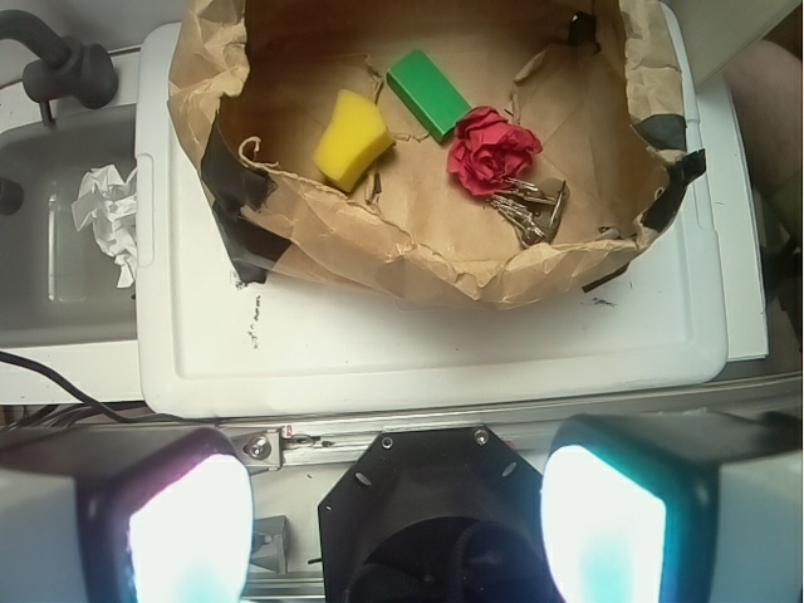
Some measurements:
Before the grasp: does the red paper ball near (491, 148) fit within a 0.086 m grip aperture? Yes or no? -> Yes.
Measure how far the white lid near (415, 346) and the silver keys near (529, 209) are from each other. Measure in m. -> 0.123
